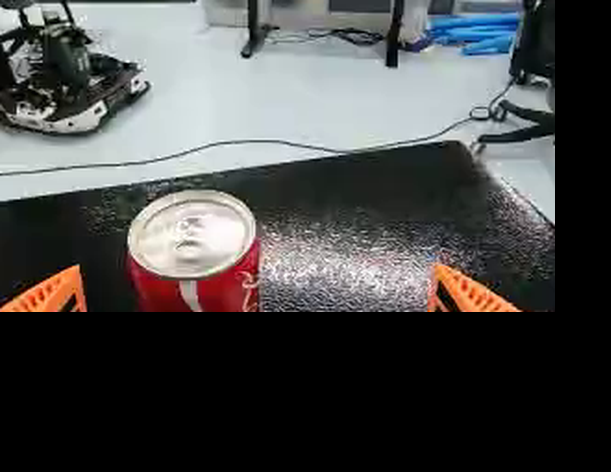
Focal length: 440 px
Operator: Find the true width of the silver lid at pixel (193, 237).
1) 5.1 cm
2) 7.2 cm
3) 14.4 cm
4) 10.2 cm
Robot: 1
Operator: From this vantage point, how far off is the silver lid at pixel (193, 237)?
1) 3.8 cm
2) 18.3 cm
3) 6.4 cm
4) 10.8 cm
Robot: 2
